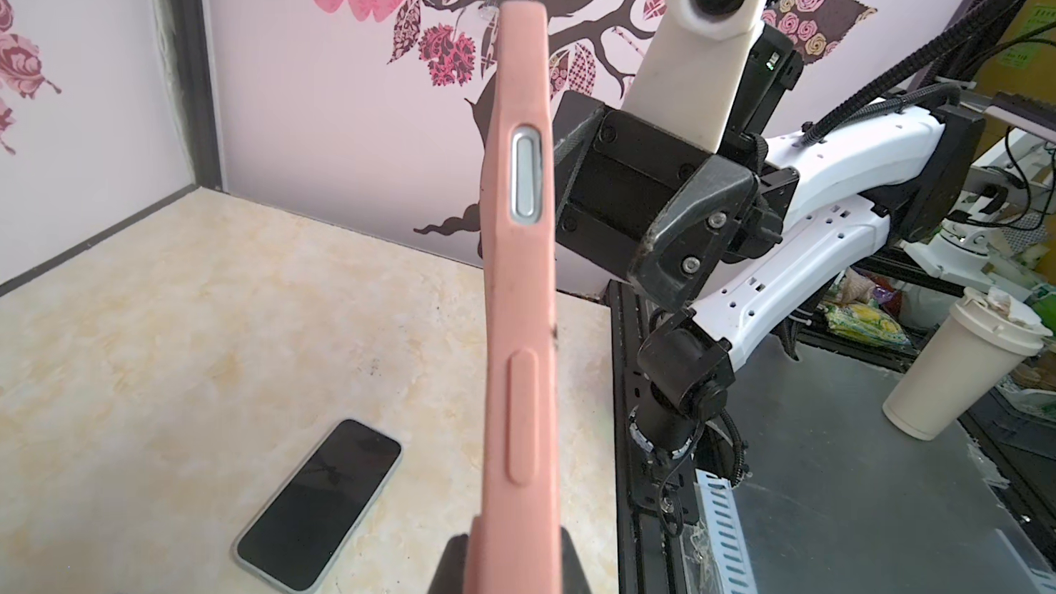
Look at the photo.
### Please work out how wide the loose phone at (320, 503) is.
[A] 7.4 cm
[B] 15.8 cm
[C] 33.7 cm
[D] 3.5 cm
A

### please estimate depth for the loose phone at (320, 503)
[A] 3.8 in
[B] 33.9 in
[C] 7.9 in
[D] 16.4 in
D

